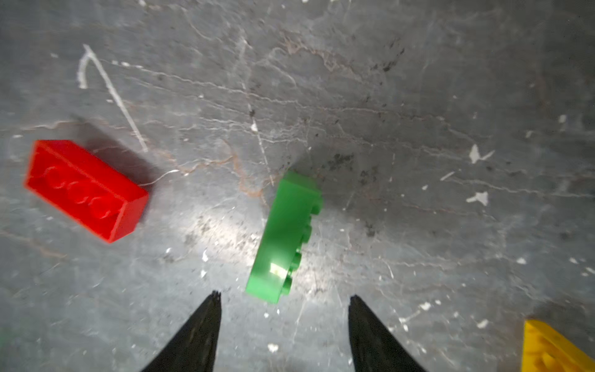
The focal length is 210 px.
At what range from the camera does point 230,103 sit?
0.127m

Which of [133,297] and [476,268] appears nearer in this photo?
[476,268]

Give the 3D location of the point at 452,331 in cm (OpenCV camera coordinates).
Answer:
(11.2, 9.1, 13.9)

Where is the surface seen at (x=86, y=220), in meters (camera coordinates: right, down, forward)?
(-0.126, 0.020, 0.131)

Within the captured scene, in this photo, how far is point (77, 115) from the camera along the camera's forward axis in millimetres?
141

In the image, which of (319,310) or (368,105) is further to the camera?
(319,310)

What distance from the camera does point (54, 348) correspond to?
190mm

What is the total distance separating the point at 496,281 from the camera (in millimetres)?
129

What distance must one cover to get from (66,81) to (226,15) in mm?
116

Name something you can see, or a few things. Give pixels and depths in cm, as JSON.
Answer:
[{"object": "green brick", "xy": [287, 231], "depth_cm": 10.7}, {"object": "loose red brick", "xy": [85, 190], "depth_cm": 12.8}]

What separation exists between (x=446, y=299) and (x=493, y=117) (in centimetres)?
10.6

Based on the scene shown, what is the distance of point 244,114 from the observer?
0.127 m

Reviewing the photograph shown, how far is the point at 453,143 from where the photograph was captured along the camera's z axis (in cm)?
11.7

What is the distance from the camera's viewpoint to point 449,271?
13.2 centimetres

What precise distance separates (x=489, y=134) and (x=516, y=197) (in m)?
0.038

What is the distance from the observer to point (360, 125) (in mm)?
121

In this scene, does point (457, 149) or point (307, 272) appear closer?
point (457, 149)

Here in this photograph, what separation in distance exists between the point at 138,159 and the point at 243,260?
3.80 inches
